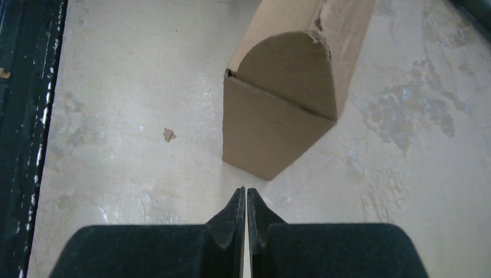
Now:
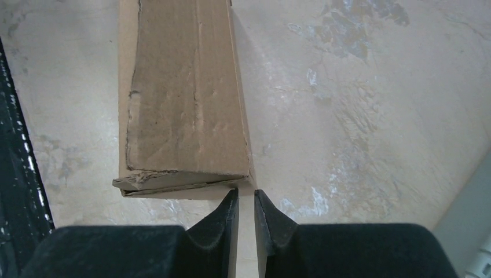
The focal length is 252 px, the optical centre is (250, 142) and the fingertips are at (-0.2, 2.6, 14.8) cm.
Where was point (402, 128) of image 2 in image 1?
[416, 233]
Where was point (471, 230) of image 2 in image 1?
out of view
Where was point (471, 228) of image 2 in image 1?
out of view
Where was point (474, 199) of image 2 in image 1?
out of view
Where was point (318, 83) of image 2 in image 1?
[355, 156]
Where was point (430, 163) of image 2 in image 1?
[433, 273]
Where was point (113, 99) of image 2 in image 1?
[156, 87]
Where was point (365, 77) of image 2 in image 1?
[399, 170]
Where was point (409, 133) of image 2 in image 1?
[421, 240]
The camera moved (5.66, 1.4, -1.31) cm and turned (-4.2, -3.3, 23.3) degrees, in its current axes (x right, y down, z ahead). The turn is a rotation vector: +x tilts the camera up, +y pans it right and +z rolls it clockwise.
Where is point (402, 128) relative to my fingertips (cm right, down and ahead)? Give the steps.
In image 1: (416, 233)
Lens distortion: small
With the camera's turn undone = (416, 233) rotated by (4.2, 3.3, -23.3) degrees = (455, 139)
Disparity in x = 455 − 402 = 53 px
Pixels from centre = 455 − 250 = 205 px
Depth = (focal length × move right − pixels from centre × move ahead) ÷ disparity = (252 × 5.66 − 205 × (-1.31)) ÷ 53 = (1426.32 − (-268.55)) ÷ 53 = 1694.87 ÷ 53 = 32.0 cm
Right of the camera = (x − centre x) × depth ÷ focal length = (402 − 250) × 32.0 ÷ 252 = 19.3 cm
Down from the camera = (y − centre y) × depth ÷ focal length = (128 − 142) × 32.0 ÷ 252 = -1.8 cm
Offset = (right, down, depth) − fingertips = (19.3, -1.8, 32.0) − (-0.2, 2.6, 14.8) = (19.5, -4.4, 17.2) cm
If I closed now, would that point be between the fingertips? no
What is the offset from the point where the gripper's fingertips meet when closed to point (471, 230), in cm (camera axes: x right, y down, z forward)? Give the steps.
In image 1: out of view, so can't triangulate
Estimated depth ≈ 21.5 cm
Right of the camera ≈ 19.1 cm
Down from the camera ≈ 7.6 cm
Offset = (right, down, depth) − fingertips = (19.1, 7.6, 21.5) − (-0.2, 2.6, 14.8) = (19.3, 5.0, 6.7) cm
If I closed now, would that point be between the fingertips? no
